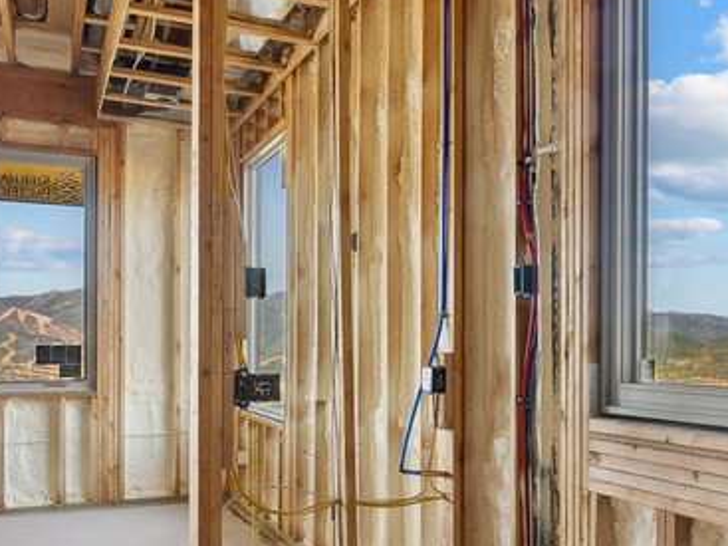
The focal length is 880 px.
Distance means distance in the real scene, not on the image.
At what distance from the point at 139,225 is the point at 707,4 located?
17.6 feet

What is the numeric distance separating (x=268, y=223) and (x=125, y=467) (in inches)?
81.6

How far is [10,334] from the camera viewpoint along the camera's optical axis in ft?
21.7

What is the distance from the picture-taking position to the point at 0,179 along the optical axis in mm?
6616

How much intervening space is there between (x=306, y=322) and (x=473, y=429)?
218 cm

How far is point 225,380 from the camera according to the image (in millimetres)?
2792

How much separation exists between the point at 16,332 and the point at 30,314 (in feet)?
0.50

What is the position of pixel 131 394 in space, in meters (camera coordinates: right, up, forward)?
(-1.60, -0.90, 6.71)

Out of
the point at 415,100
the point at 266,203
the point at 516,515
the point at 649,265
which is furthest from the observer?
the point at 266,203

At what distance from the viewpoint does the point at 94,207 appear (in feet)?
22.3

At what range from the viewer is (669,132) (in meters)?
2.15

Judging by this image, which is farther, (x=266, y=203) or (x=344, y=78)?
(x=266, y=203)

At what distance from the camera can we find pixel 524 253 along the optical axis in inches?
104

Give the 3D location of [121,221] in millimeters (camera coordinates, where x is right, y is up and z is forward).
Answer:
(-1657, 337, 6797)

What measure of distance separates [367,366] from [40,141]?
3.72 m

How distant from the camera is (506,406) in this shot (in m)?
2.78

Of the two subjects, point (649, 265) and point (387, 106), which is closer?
point (649, 265)

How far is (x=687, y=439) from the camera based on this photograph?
6.18 feet

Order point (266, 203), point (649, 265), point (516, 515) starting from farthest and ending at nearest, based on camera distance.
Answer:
point (266, 203) > point (516, 515) > point (649, 265)

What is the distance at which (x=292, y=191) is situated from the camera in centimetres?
533

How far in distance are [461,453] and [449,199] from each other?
0.88m

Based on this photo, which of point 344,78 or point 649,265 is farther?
point 344,78

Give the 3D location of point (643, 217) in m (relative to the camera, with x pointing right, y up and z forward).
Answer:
(0.74, 0.14, 2.23)
